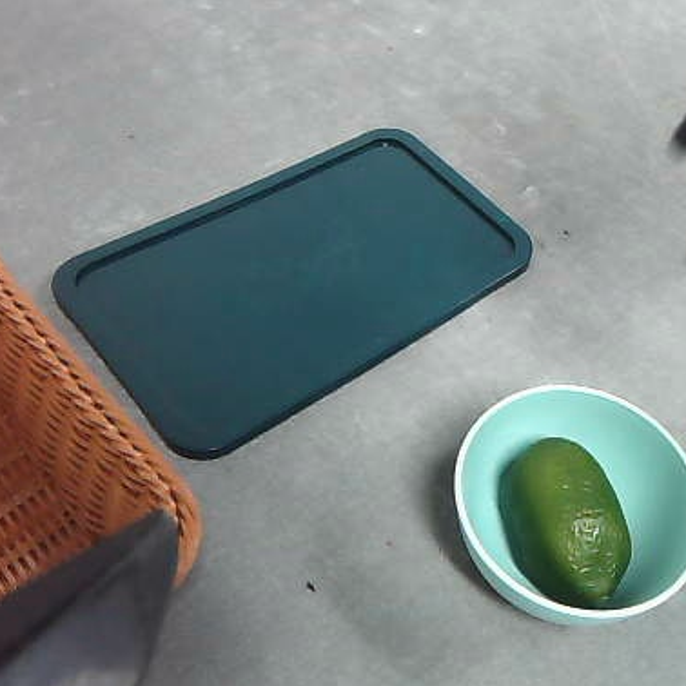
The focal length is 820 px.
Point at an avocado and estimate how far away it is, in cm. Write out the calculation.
Pixel: (563, 521)
Endpoints: (508, 545), (620, 507)
Size in pixels = sqrt((620 - 508)^2 + (545 - 507)^2) = 118 px
Real size ≈ 5.9 cm
Depth = focal length * real size / size in pixels = 820 * 5.9 / 118 = 41.0 cm
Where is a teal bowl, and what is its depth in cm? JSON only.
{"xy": [666, 472], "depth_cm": 41.6}
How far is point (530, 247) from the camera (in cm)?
55.7
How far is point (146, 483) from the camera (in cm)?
35.2
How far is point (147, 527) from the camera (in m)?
0.114
